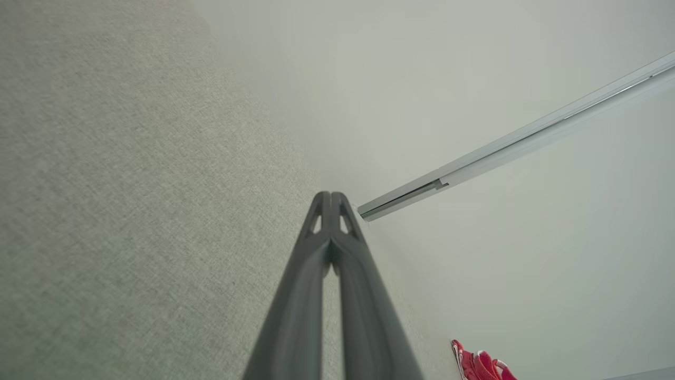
Query: please estimate depth for the spot at (142, 161)
Report lengths in cm. Number only.
Result: 17.3
Query: quick q: the garment seen at (482, 364) under 30 cm from the cam?
Result: No.
Query: Determine the distance from the garment seen at (482, 364) to the spot at (606, 229). Report lengths in cm. Number only.
Result: 48.5
Query: Taking depth into account, what's the distance between the spot at (428, 86) and the spot at (152, 265), in cm? Number only.
Result: 60.6
Query: From where the camera is, is the spot at (266, 206) the more distant one compared to the spot at (606, 229)?
Result: No.
Query: the spot at (344, 52) further than 110 cm from cam
Result: No.
Query: Between the spot at (428, 86) and the spot at (152, 265), which is further from where the shot was taken?
Result: spot at (428, 86)
